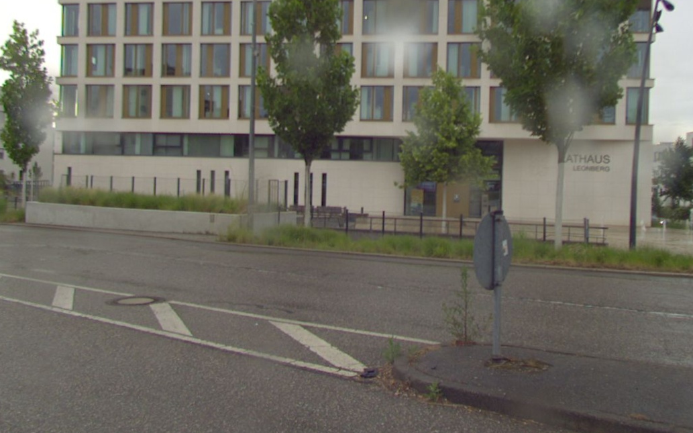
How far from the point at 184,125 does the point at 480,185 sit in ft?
103

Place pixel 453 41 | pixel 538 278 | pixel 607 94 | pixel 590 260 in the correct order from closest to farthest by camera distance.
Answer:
pixel 538 278 → pixel 590 260 → pixel 607 94 → pixel 453 41

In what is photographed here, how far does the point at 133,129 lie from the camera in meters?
53.5

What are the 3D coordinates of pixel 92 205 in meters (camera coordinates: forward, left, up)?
(22.38, 8.55, 0.39)

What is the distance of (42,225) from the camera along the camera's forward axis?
2353 cm

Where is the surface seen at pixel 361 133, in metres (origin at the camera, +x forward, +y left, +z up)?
(51.24, -1.18, 6.17)

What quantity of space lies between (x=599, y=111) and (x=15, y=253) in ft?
44.4

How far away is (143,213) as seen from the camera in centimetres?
2078

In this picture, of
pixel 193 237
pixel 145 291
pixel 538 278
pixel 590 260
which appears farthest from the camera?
pixel 193 237

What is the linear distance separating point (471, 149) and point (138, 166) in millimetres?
33074

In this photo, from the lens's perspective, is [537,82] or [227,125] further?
[227,125]

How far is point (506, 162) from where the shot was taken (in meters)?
52.2

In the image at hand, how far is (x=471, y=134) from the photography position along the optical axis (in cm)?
2855

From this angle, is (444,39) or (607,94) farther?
(444,39)

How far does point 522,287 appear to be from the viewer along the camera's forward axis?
10195mm

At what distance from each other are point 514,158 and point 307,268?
41975 mm

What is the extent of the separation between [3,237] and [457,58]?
124ft

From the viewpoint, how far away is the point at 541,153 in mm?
51312

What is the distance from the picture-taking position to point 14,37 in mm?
25123

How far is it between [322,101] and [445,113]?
1058 cm

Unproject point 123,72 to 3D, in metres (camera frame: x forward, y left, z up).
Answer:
(53.78, 18.21, 11.45)

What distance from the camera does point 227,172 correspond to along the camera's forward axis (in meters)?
53.1

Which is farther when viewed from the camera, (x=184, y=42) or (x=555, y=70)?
(x=184, y=42)
